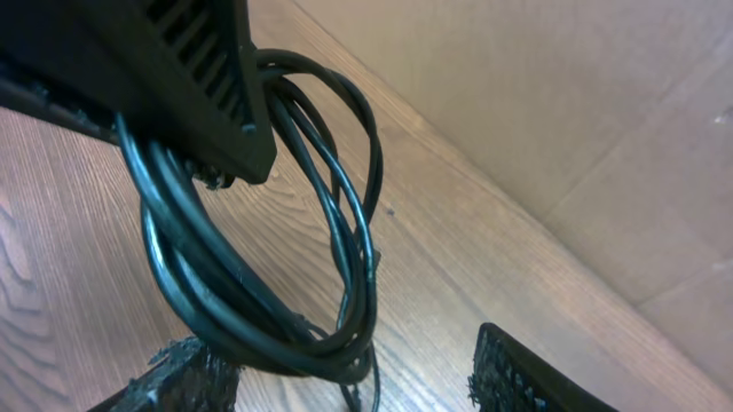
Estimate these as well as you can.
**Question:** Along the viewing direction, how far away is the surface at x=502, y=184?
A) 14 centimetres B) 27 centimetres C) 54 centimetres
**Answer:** C)

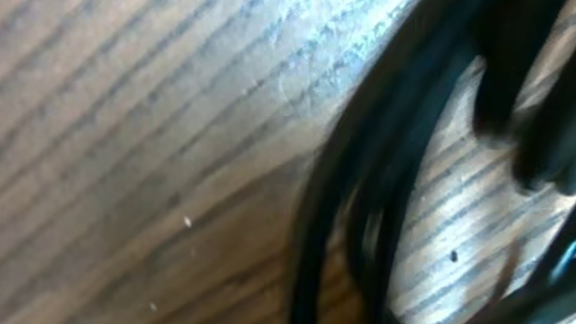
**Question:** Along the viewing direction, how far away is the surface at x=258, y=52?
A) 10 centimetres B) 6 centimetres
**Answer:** A)

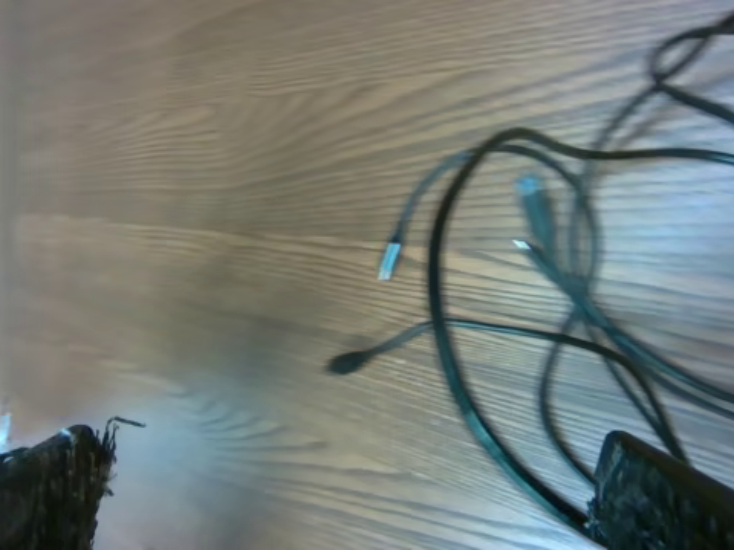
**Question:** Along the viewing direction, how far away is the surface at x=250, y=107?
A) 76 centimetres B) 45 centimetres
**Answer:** B)

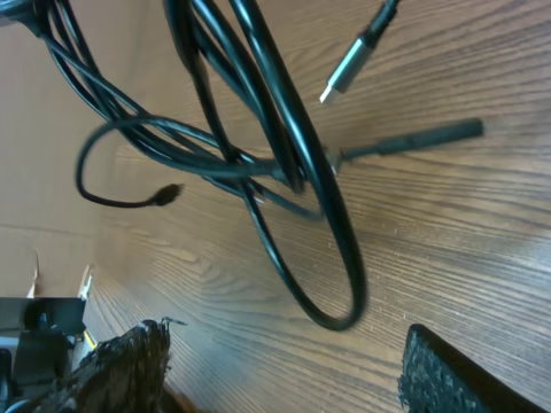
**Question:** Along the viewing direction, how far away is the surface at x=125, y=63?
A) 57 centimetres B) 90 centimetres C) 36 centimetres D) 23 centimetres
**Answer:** B)

